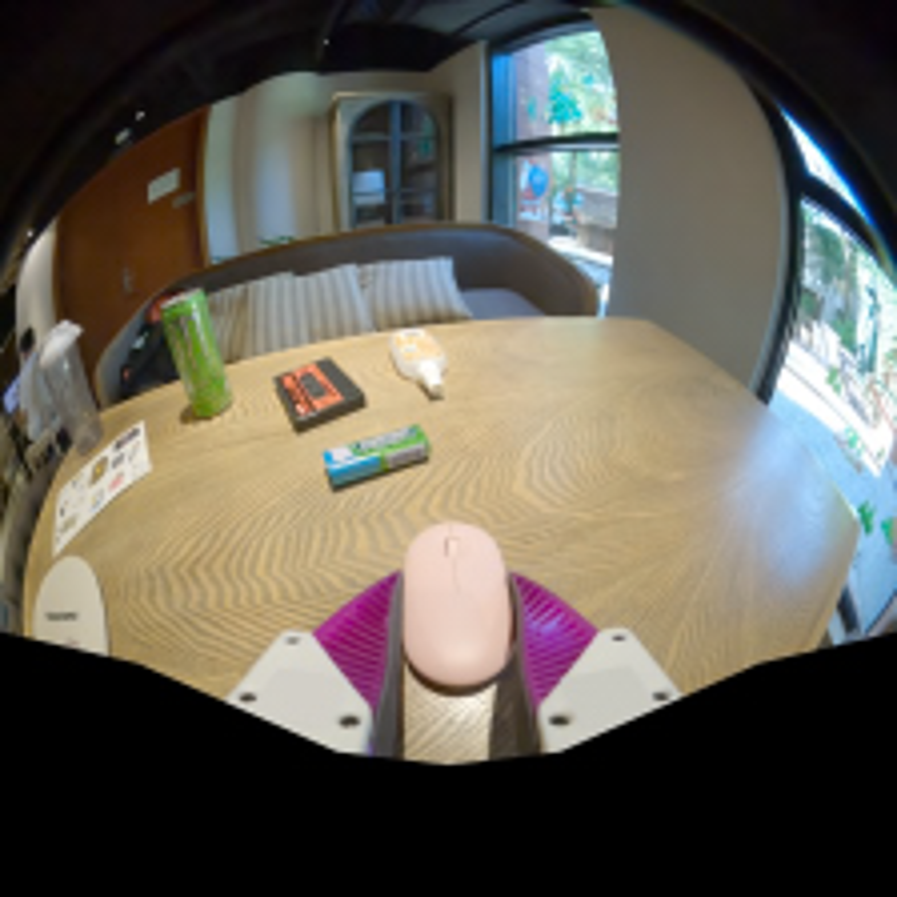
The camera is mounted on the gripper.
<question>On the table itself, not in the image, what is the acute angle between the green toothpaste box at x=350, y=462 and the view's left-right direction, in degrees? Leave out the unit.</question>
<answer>27</answer>
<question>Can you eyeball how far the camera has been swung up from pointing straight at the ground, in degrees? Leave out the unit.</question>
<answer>50</answer>
